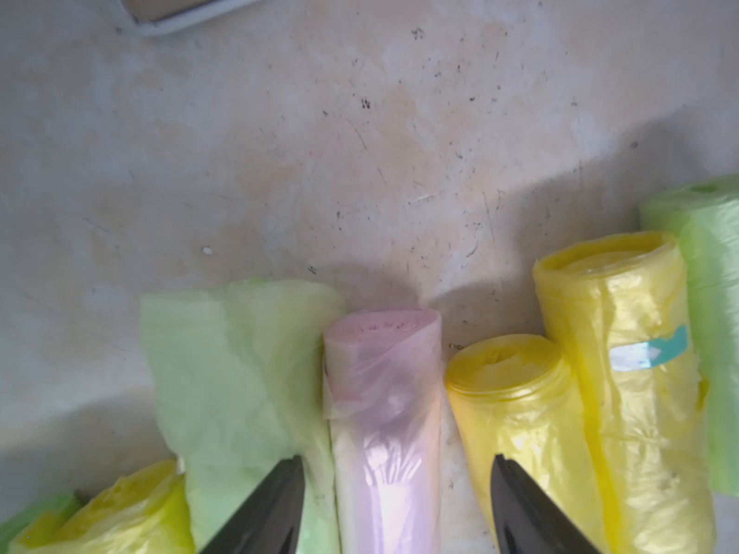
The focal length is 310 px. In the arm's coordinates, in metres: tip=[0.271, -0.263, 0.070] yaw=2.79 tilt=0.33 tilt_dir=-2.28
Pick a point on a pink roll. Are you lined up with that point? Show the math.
Pink roll: at (370, 451)
Going straight down, the gripper lands at: (384, 441)
Offset right in the image ≈ -0.005 m
Offset up in the image ≈ -0.003 m
Image right, in the arm's axes = (cos(yaw), sin(yaw)) = (cos(2.79), sin(2.79)) = (-0.939, 0.344)
Image up, in the arm's axes = (-sin(yaw), cos(yaw)) = (-0.344, -0.939)
Move = offset right · image right + offset up · image up = -0.005 · (-0.939, 0.344) + (-0.003) · (-0.344, -0.939) = (0.006, 0.001) m
New position = tip + move = (0.271, -0.263) + (0.006, 0.001) = (0.277, -0.262) m
Length of the move = √(0.006² + 0.001²) = 0.006 m
Lined up (within 0.02 m)? 0.006 < 0.02, so yes
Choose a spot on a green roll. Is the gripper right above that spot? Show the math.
Green roll: at (733, 218)
Going straight down, the gripper lands at: (384, 441)
Offset right in the image ≈ 0.117 m
Offset up in the image ≈ 0.071 m
Image right, in the arm's axes = (cos(yaw), sin(yaw)) = (cos(2.79), sin(2.79)) = (-0.939, 0.344)
Image up, in the arm's axes = (-sin(yaw), cos(yaw)) = (-0.344, -0.939)
Move = offset right · image right + offset up · image up = 0.117 · (-0.939, 0.344) + 0.071 · (-0.344, -0.939) = (-0.134, -0.026) m
New position = tip + move = (0.271, -0.263) + (-0.134, -0.026) = (0.137, -0.289) m
Length of the move = √((-0.134)² + (-0.026)²) = 0.136 m
Lined up (within 0.02 m)? 0.136 ≥ 0.02, so no
